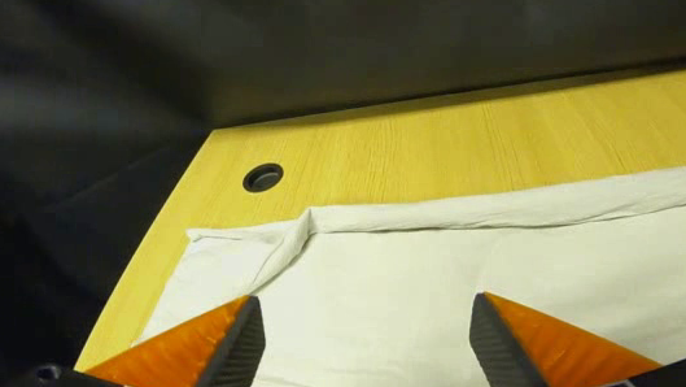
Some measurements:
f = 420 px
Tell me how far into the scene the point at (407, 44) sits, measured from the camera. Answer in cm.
44.1 centimeters.

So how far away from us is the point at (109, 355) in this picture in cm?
The camera is 34.9 centimeters from the point at (109, 355).

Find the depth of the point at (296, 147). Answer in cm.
Roughly 54.3 centimeters.

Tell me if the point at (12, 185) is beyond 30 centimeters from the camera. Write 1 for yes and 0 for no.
1

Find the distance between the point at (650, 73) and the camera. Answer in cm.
Estimated at 42.6 centimeters.

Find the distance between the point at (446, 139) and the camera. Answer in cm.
Estimated at 46.3 centimeters.

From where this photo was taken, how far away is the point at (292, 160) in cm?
52.5 centimeters from the camera.

